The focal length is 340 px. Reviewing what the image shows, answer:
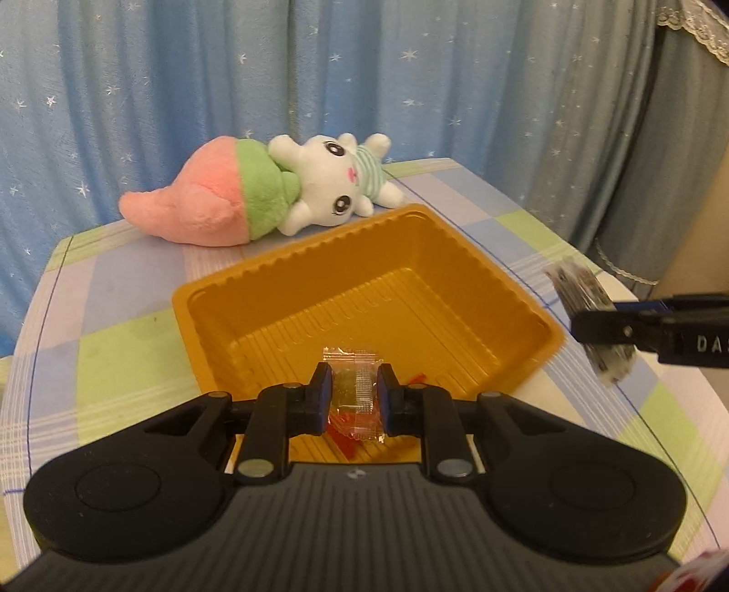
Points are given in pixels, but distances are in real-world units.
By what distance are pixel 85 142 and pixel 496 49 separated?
910 mm

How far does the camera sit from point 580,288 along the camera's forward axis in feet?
0.561

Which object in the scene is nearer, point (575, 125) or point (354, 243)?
point (354, 243)

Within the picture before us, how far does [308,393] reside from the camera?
0.351ft

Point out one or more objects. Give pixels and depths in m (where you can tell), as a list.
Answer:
- checked tablecloth [114, 355]: 0.288 m
- orange tray [456, 255]: 0.334 m
- small clear-wrapped candy [353, 387]

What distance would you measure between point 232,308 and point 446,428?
0.254m

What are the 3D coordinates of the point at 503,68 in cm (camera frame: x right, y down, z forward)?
(37.8, -56.9, 68.3)

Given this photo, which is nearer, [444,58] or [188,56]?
[188,56]

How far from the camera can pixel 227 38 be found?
1.237 ft

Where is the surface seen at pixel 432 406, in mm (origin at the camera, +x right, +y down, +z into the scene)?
(21, 33, 90)

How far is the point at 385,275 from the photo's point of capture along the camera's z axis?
14.86 inches

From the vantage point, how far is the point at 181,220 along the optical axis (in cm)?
33.3

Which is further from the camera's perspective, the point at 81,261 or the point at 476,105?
the point at 476,105

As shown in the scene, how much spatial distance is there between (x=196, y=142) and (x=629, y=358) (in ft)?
2.346

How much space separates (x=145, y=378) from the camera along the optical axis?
0.275 metres

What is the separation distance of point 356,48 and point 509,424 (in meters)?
0.693

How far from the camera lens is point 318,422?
3.80 inches

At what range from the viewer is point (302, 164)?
0.398 m
